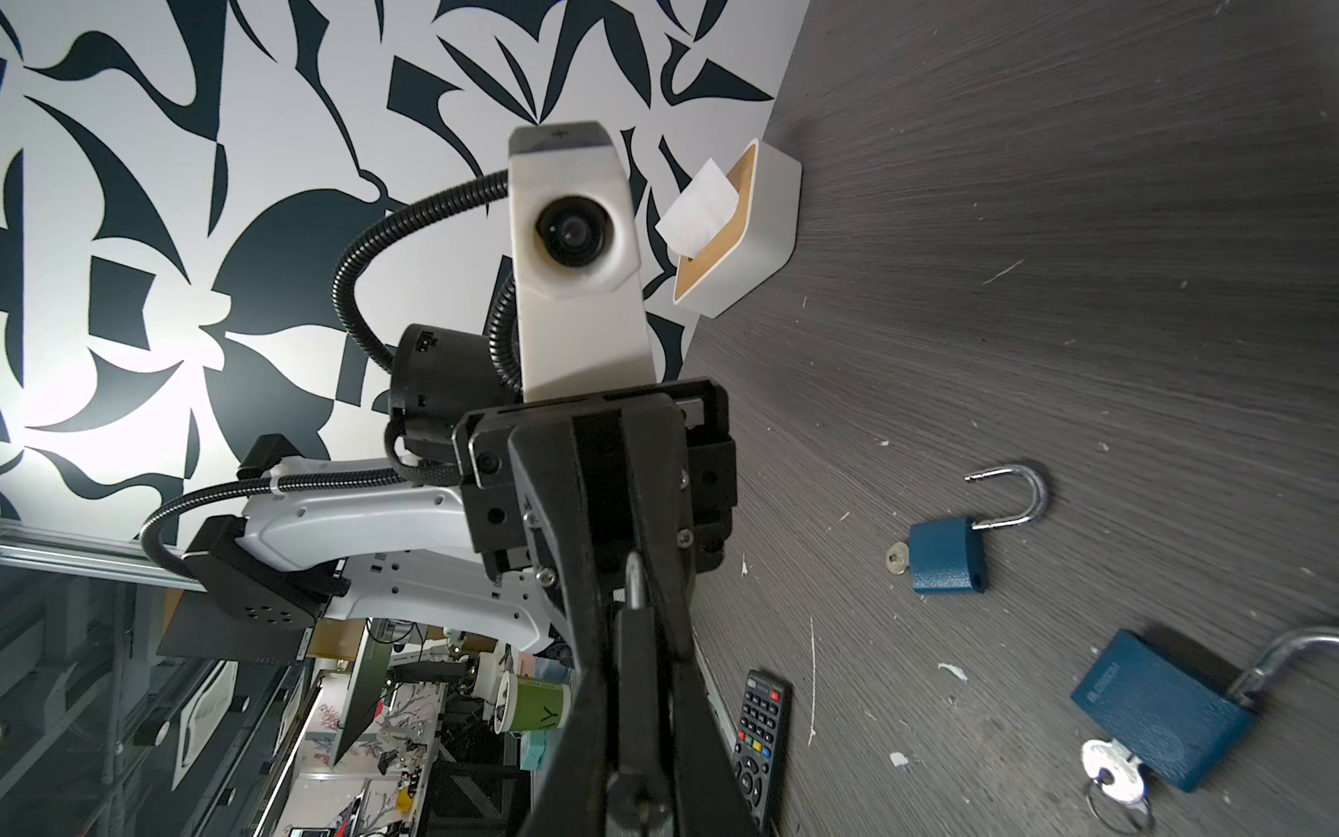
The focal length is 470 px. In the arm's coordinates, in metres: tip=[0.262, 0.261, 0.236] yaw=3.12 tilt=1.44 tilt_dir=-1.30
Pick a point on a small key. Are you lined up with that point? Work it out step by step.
Small key: at (897, 559)
Spot straight below the gripper: (1209, 781)
Offset right in the picture ≈ -0.077 m
Offset up in the picture ≈ 0.116 m
Picture right, in the arm's axes = (cos(yaw), sin(yaw)) = (cos(3.12), sin(3.12)) = (-1.000, 0.022)
Picture up, in the arm's axes = (-sin(yaw), cos(yaw)) = (-0.022, -1.000)
Move = offset right * picture right + offset up * picture up = -0.077 * (-1.000, 0.022) + 0.116 * (-0.022, -1.000) = (0.074, -0.118) m
Target = tip + move = (0.262, 0.261) + (0.074, -0.118) = (0.336, 0.143) m
Length of the move = sqrt(0.074^2 + (-0.118)^2) = 0.139 m
Lined up (within 0.02 m)? 0.139 >= 0.02, so no
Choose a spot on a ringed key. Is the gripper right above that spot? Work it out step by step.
Ringed key: at (1113, 769)
Spot straight below the gripper: (1209, 781)
Offset right in the picture ≈ -0.028 m
Offset up in the picture ≈ 0.007 m
Picture right, in the arm's axes = (cos(yaw), sin(yaw)) = (cos(3.12), sin(3.12)) = (-1.000, 0.022)
Picture up, in the arm's axes = (-sin(yaw), cos(yaw)) = (-0.022, -1.000)
Move = offset right * picture right + offset up * picture up = -0.028 * (-1.000, 0.022) + 0.007 * (-0.022, -1.000) = (0.028, -0.008) m
Target = tip + move = (0.262, 0.261) + (0.028, -0.008) = (0.290, 0.253) m
Length of the move = sqrt(0.028^2 + (-0.008)^2) = 0.029 m
Lined up (within 0.02 m)? 0.029 >= 0.02, so no
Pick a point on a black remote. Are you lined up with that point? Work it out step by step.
Black remote: at (761, 731)
Spot straight below the gripper: (1209, 781)
Offset right in the picture ≈ -0.233 m
Offset up in the picture ≈ 0.065 m
Picture right, in the arm's axes = (cos(yaw), sin(yaw)) = (cos(3.12), sin(3.12)) = (-1.000, 0.022)
Picture up, in the arm's axes = (-sin(yaw), cos(yaw)) = (-0.022, -1.000)
Move = offset right * picture right + offset up * picture up = -0.233 * (-1.000, 0.022) + 0.065 * (-0.022, -1.000) = (0.232, -0.070) m
Target = tip + move = (0.262, 0.261) + (0.232, -0.070) = (0.494, 0.191) m
Length of the move = sqrt(0.232^2 + (-0.070)^2) = 0.242 m
Lined up (within 0.02 m)? 0.242 >= 0.02, so no
